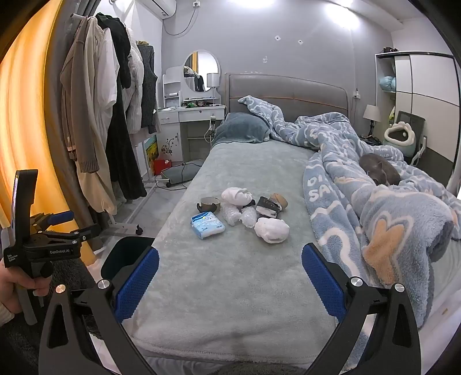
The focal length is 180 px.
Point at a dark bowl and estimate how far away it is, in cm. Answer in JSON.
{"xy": [126, 253], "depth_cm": 57.7}
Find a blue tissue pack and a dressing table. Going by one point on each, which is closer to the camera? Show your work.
Blue tissue pack: pixel (207, 225), depth ≈ 37.5 cm
Dressing table: pixel (193, 112), depth ≈ 164.8 cm
Depths: 37.5 < 164.8
Answer: blue tissue pack
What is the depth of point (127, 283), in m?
0.067
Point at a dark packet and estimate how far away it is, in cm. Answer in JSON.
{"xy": [267, 207], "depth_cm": 40.9}
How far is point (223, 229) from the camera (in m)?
0.370
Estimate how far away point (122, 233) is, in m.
0.987
